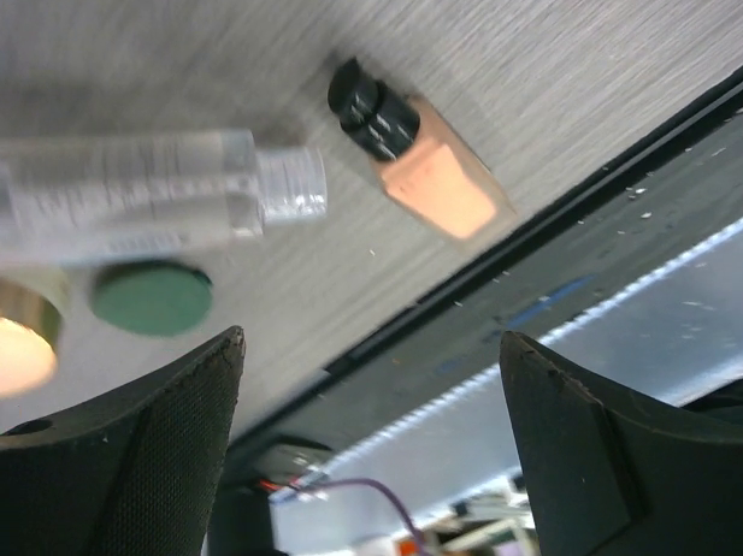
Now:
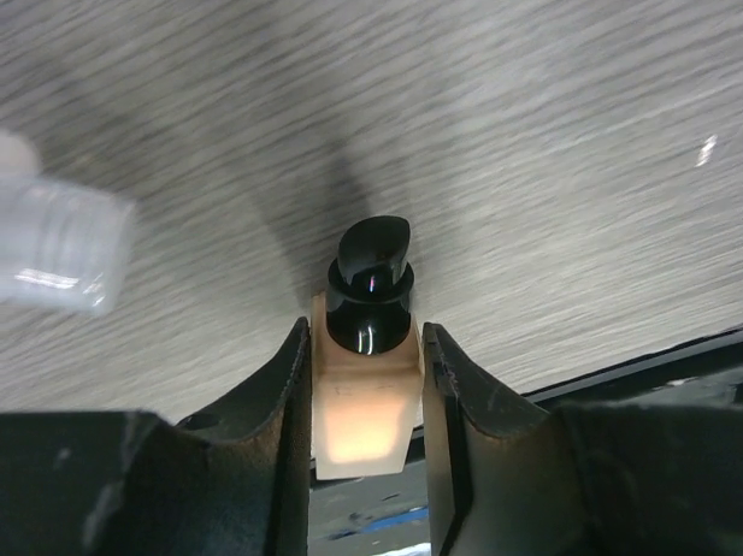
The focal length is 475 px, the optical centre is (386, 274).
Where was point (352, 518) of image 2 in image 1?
[496, 319]
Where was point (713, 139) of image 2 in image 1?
out of view
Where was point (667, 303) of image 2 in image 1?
[718, 34]
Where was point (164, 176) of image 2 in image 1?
[320, 64]
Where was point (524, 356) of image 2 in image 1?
[604, 126]
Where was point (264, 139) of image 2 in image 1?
[380, 8]
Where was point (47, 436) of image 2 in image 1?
on the gripper
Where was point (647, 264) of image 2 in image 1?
[691, 3]
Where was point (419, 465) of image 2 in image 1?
[539, 254]
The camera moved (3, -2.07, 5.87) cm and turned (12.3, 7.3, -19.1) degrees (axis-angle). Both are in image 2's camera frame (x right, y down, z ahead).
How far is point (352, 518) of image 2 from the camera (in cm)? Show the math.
Same point in image 1: (496, 319)
Lens distortion: small
With the camera's turn undone = (496, 319) rotated by (-12.3, -7.3, 19.1) degrees = (400, 447)
Shift in y = 447 - 518 = -71 px
Pixels from centre = 447 - 274 = 173 px
Depth = (focal length * move down - pixels from centre * move ahead) / shift = (475 * (-2.07) - 173 * 5.87) / (-71) = (-983.25 - 1015.51) / (-71) = -1998.76 / (-71) = 28.2 cm
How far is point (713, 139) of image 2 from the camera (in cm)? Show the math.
Same point in image 1: out of view, so can't triangulate
Depth by eye: about 12.9 cm
